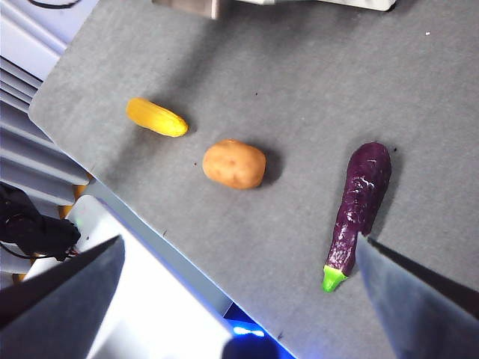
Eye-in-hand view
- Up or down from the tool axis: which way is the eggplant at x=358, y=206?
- Down.
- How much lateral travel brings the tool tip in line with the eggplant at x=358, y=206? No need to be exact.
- Right: 12 centimetres.
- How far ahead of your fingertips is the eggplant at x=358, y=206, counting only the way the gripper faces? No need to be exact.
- ~20 centimetres.
